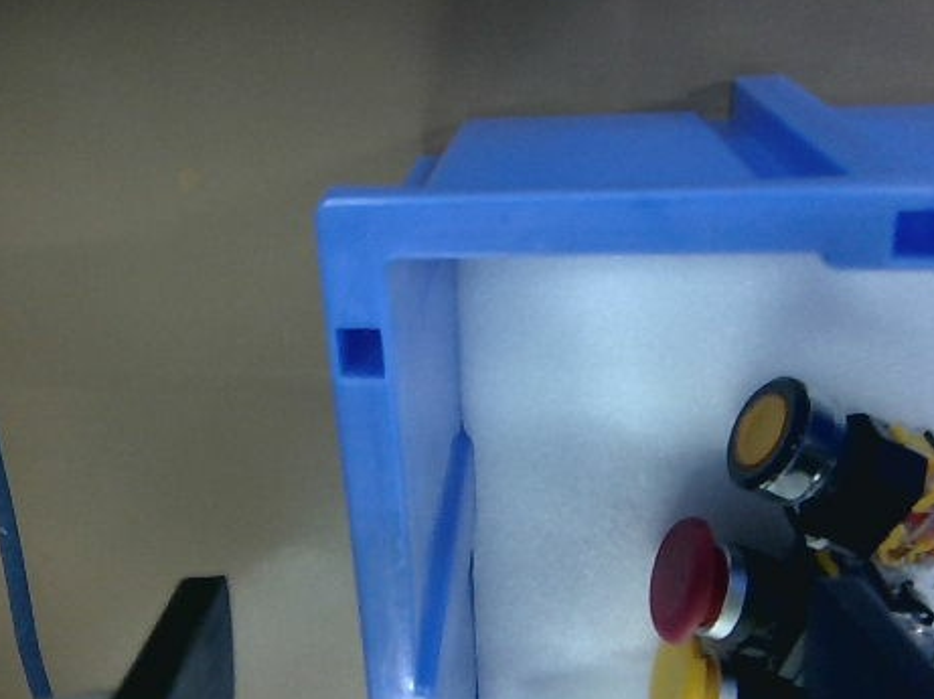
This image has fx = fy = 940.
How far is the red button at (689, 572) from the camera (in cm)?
27.9
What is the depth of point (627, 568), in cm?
31.6
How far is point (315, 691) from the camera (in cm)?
37.5
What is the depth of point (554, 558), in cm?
31.8
